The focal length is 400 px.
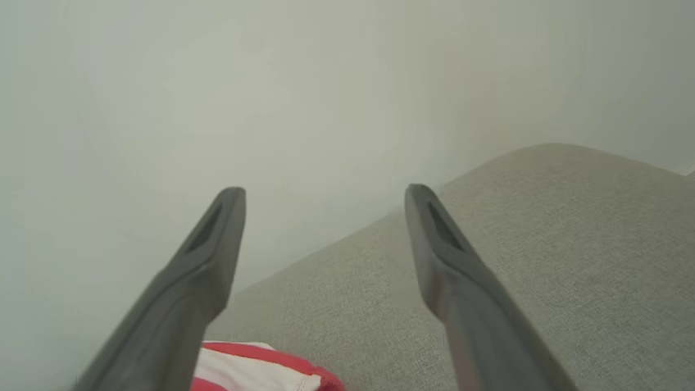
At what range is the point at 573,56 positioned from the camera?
0.602m

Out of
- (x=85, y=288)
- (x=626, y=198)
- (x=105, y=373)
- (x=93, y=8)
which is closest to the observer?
(x=105, y=373)

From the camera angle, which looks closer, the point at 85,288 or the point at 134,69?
the point at 134,69

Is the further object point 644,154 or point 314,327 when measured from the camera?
point 644,154

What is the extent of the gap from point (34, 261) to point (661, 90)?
1021 millimetres

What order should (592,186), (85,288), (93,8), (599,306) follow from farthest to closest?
(85,288), (93,8), (592,186), (599,306)

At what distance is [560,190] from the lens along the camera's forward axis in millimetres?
381

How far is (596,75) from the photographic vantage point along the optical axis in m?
0.614

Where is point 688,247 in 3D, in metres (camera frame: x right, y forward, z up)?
(0.227, 0.263, -0.034)

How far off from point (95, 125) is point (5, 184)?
0.163 meters

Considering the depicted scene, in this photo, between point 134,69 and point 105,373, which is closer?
point 105,373

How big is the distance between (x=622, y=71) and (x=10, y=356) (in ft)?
3.557

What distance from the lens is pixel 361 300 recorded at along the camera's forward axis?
13.92 inches

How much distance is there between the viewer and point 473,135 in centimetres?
62.0

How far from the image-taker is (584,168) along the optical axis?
0.404 m

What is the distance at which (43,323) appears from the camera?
0.620 meters

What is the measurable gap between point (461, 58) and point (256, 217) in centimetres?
38.8

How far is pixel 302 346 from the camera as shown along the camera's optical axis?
13.12 inches

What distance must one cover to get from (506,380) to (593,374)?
7.96 inches

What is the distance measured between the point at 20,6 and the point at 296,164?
41.6cm

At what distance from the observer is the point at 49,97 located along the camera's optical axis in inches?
20.87

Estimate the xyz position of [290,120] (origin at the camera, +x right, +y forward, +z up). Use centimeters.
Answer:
(-8.3, 58.0, 11.1)

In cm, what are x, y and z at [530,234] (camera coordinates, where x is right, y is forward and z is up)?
(15.5, 33.9, -3.2)
